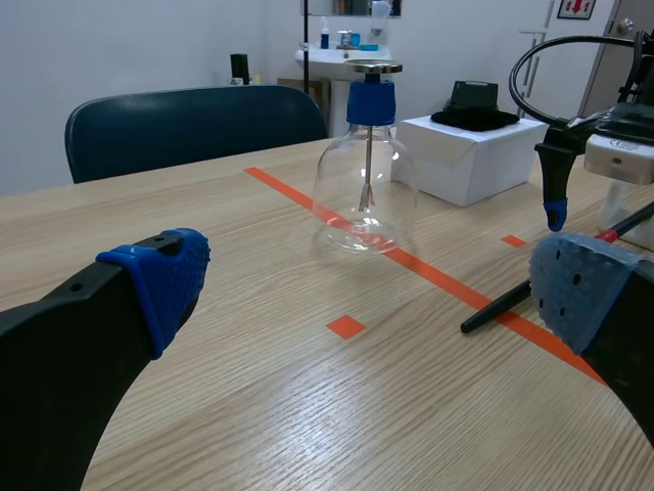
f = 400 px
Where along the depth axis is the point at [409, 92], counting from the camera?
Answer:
101.7 inches
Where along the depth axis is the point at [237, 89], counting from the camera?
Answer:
26.1 inches
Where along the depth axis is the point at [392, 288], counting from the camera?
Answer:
12.2 inches
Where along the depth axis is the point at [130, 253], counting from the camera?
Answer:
3.2 inches
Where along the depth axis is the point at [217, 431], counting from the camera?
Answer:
7.8 inches
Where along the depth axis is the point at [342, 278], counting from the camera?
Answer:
12.6 inches
